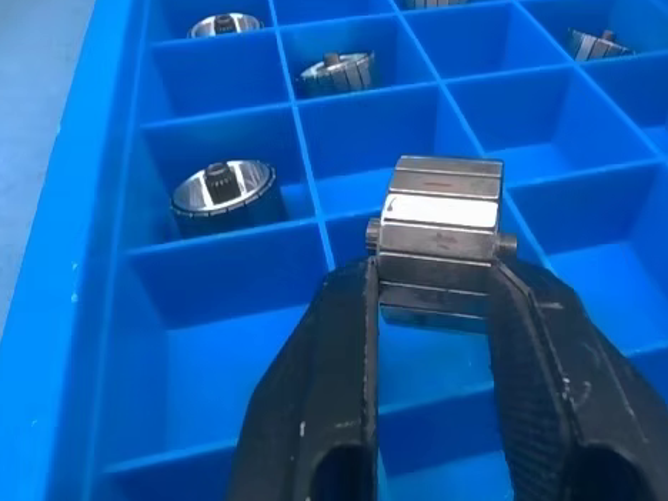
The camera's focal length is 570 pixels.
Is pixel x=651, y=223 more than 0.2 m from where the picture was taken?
nope
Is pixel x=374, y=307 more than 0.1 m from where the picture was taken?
nope
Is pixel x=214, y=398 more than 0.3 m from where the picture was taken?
nope
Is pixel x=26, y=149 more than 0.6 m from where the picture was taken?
nope
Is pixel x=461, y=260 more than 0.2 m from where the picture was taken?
nope
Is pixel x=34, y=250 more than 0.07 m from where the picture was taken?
yep
